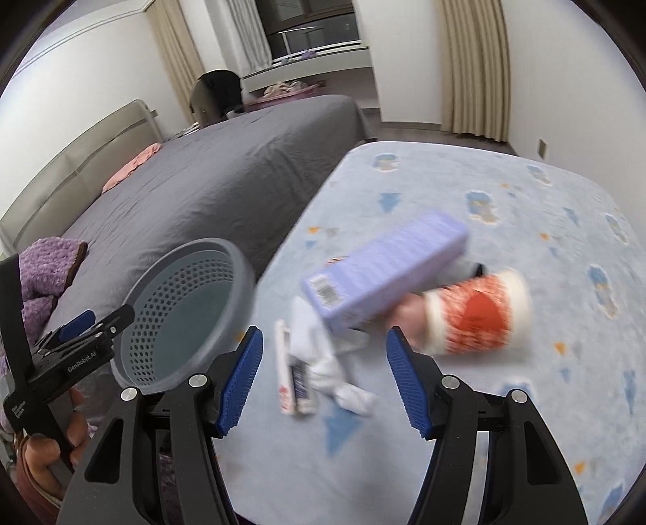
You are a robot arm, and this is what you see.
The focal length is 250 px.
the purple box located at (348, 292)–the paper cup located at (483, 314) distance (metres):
0.103
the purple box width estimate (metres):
0.051
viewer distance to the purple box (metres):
0.179
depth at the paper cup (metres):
0.153
